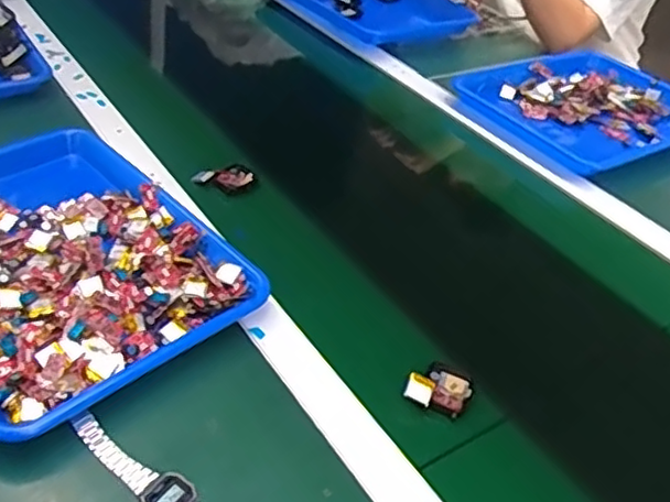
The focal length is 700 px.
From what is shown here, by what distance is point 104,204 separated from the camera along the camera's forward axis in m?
0.645

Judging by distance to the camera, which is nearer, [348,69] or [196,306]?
[196,306]

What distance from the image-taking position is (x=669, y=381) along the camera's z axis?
4.168 feet

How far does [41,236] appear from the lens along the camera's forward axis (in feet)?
1.951

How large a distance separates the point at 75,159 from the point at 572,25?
2.477ft

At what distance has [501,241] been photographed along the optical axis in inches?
55.52

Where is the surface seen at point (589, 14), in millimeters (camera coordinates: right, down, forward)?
(376, -352, 1054)

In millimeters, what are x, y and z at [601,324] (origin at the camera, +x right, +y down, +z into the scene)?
(491, 134, 1355)

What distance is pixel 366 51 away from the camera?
1004mm

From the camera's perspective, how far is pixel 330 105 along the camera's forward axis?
1841 millimetres

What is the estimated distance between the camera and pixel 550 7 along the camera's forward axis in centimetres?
104.9

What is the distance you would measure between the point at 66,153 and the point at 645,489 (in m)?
1.092

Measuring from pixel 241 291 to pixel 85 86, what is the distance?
1.428ft

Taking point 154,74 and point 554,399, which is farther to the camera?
point 154,74

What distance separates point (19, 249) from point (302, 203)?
1.597m

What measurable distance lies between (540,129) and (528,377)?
68.0 cm

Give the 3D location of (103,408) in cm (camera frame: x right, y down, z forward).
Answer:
(-16.1, 10.9, 47.9)

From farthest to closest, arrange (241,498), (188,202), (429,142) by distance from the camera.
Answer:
(429,142) → (188,202) → (241,498)

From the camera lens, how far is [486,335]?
4.849ft

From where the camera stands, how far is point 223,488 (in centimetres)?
46.3

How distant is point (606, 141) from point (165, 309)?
601 mm

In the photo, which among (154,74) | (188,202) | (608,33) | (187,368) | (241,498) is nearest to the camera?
(241,498)

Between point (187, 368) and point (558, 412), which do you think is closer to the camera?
point (187, 368)
